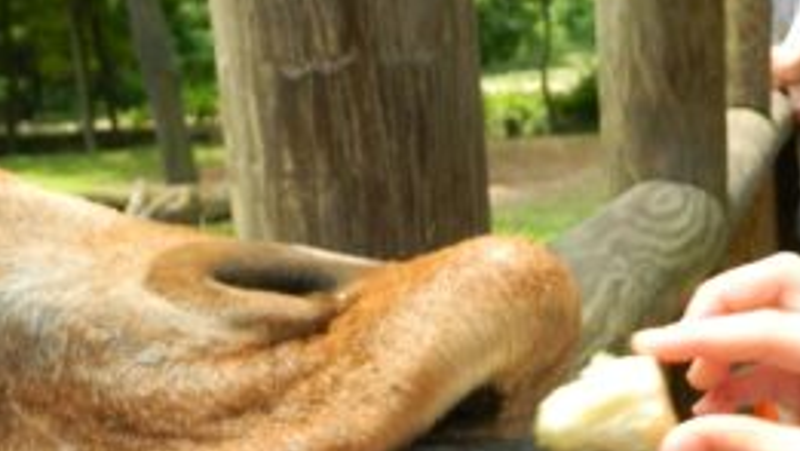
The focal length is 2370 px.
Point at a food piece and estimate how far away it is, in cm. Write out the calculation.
Location: (608, 412)
Opposite edges: (534, 437), (666, 391)
Span in the image = √((666 - 534)² + (437 - 391)²) = 140 px
Actual span ≈ 5.0 cm
Distance = focal length × actual span / span in the image = 2370 × 5.0 / 140 = 84.6 cm
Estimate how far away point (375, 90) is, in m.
1.01
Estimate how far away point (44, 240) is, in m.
0.86
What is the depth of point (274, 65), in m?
1.01
